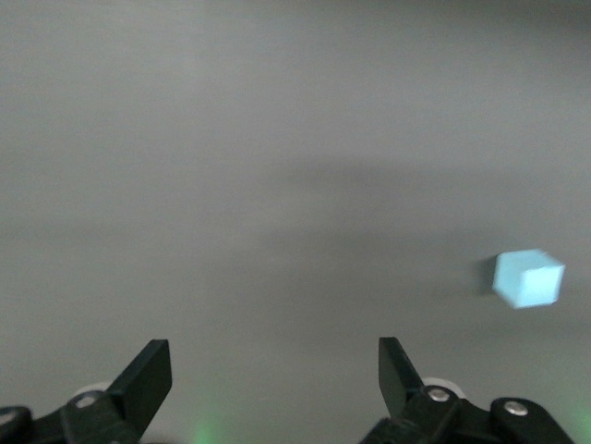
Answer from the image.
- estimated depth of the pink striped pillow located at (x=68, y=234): not in frame
- pixel of the blue block: (x=526, y=278)
